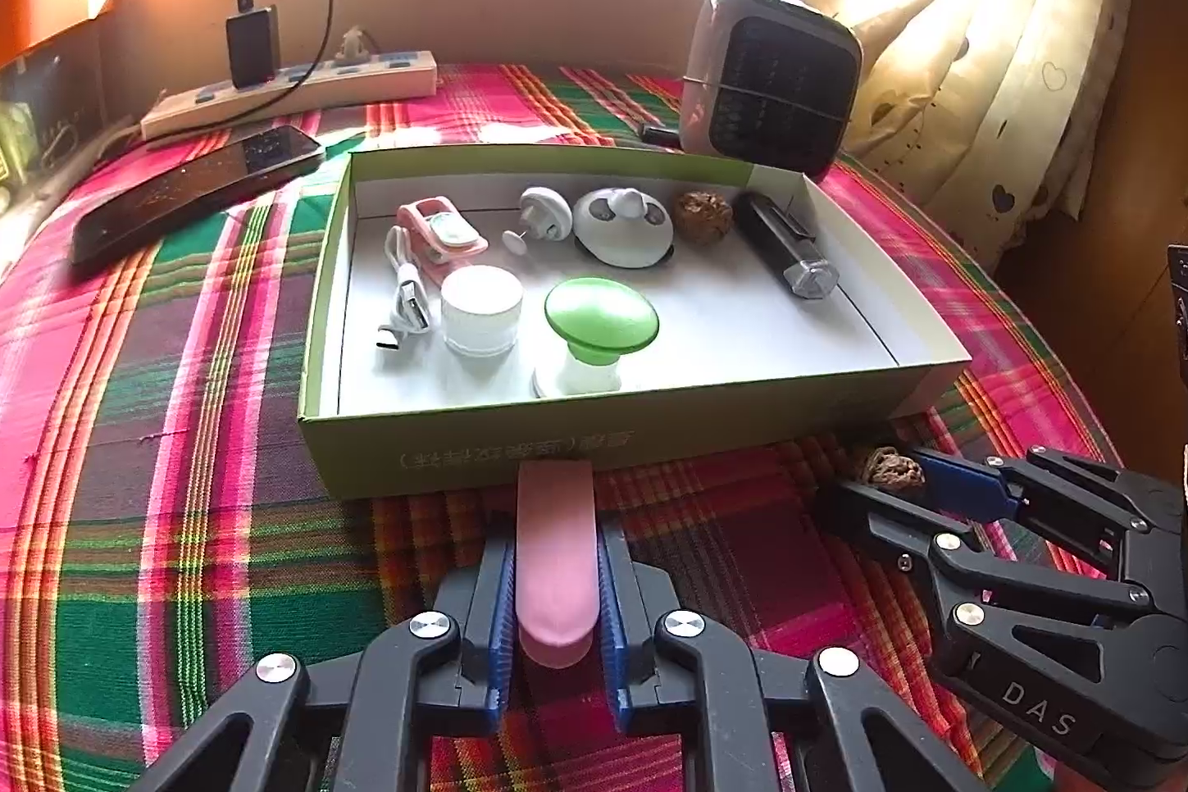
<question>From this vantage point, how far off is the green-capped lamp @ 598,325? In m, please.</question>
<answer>0.135m</answer>
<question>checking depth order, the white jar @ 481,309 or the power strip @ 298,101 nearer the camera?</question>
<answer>the white jar</answer>
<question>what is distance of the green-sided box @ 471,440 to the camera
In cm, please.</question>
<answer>11.6cm</answer>
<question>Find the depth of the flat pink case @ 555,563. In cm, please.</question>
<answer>10.2cm</answer>
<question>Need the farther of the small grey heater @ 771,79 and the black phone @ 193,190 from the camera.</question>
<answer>the small grey heater</answer>
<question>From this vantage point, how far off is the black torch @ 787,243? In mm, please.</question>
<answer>214mm</answer>
